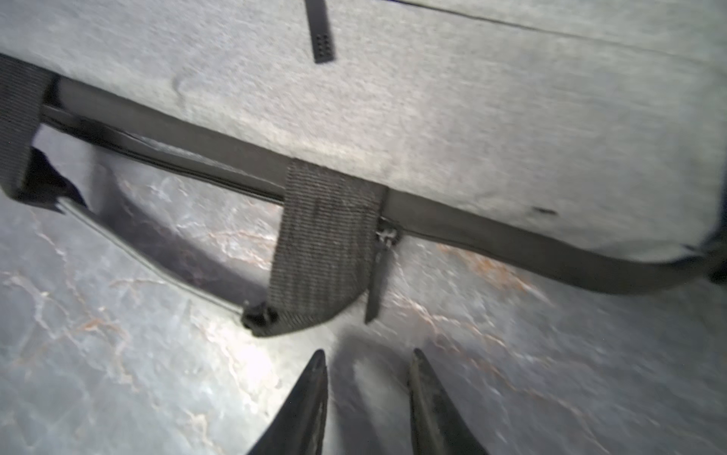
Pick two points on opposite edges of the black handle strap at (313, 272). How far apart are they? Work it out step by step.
Physical size ~ 6.1 cm
Edge pixels: (296, 331), (344, 174)
Apparent size = sqrt((344 - 296)**2 + (331 - 174)**2) = 164 px
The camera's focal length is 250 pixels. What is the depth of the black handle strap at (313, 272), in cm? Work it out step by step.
Depth = focal length * physical size / apparent size = 250 * 6.1 / 164 = 9.3 cm
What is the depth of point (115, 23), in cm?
10.7
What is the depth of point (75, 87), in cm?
10.6
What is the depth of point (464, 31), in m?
0.096
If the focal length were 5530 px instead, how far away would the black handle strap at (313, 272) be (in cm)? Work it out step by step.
Depth = focal length * physical size / apparent size = 5530 * 6.1 / 164 = 205.7 cm
